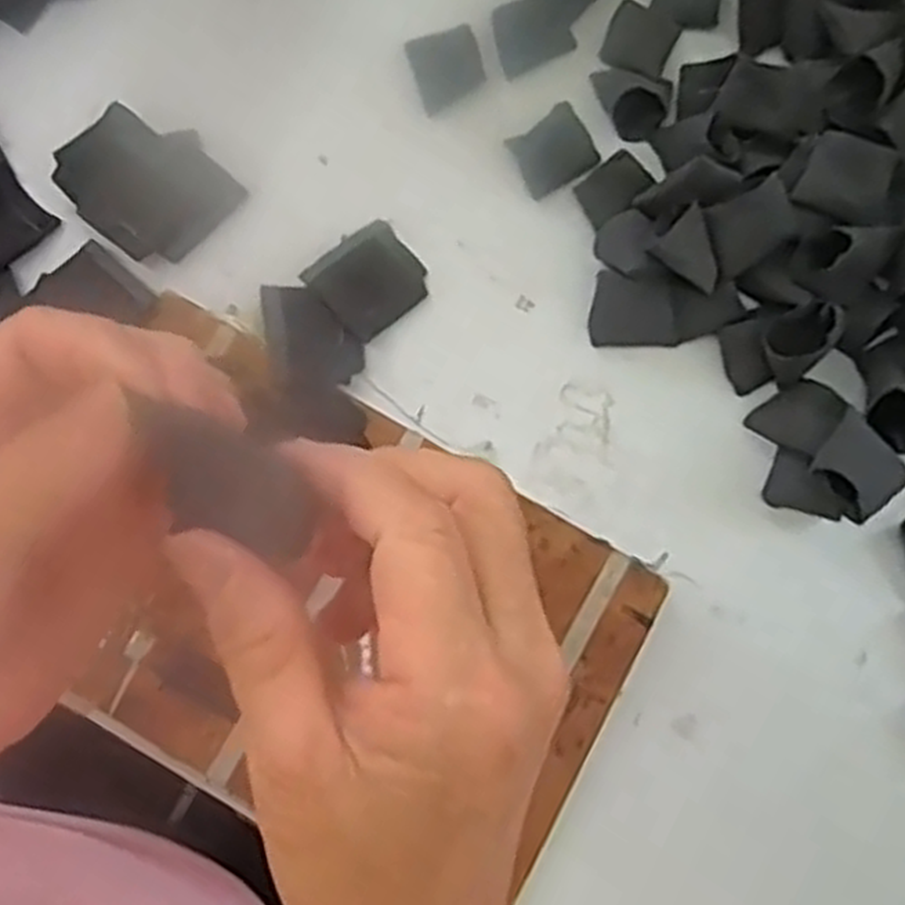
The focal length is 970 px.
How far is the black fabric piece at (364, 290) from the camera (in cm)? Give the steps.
Endpoints: (333, 317), (414, 253)
Physical span ≈ 5.1 cm
Span in pixels = sqrt((414 - 333)^2 + (317 - 253)^2) = 103 px
Depth = focal length * physical span / span in pixels = 970 * 5.1 / 103 = 48.0 cm
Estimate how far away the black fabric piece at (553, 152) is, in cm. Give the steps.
Endpoints: (519, 174), (586, 129)
Physical span ≈ 4.2 cm
Span in pixels = sqrt((586 - 519)^2 + (174 - 129)^2) = 81 px
Depth = focal length * physical span / span in pixels = 970 * 4.2 / 81 = 50.3 cm
